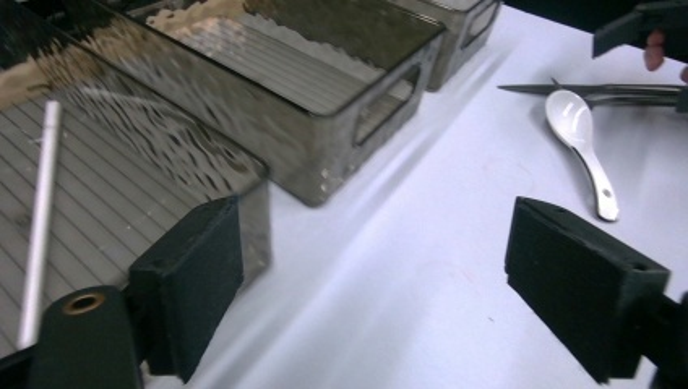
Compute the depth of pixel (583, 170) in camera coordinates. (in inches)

The depth is 11.2 inches.

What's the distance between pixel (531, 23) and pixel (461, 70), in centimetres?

Roughly 18.2 centimetres.

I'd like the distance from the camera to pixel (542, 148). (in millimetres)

About 297 millimetres.

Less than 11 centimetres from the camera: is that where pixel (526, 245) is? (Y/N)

Y

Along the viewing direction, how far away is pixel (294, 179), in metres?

Approximately 0.221 metres.

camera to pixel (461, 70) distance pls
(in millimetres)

It's about 367 millimetres away.

